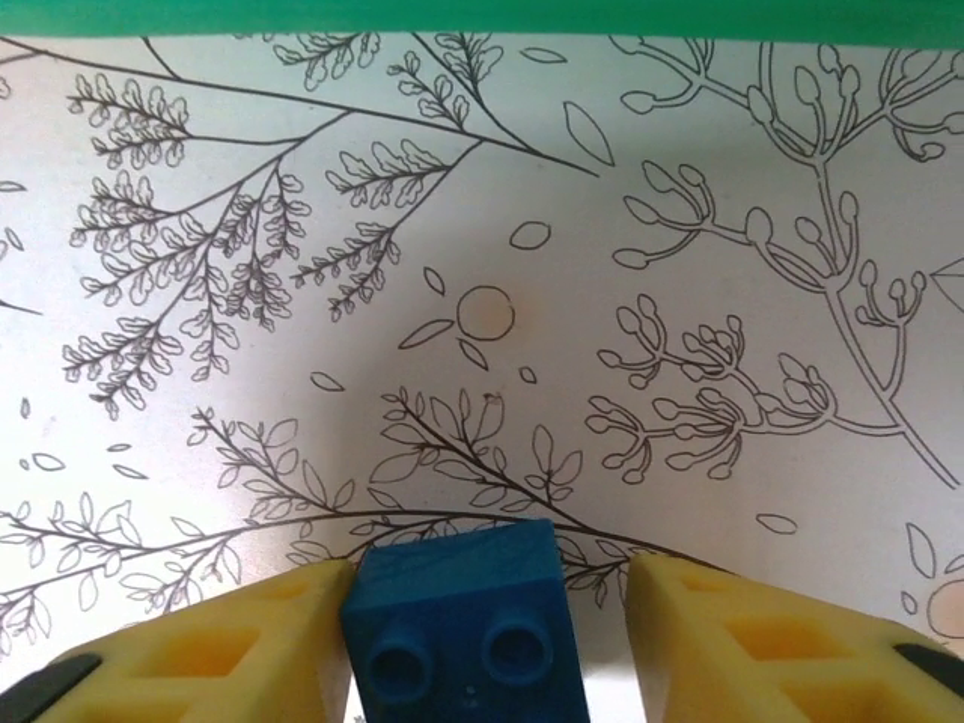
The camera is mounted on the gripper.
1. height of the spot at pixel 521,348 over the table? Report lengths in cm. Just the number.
0.0
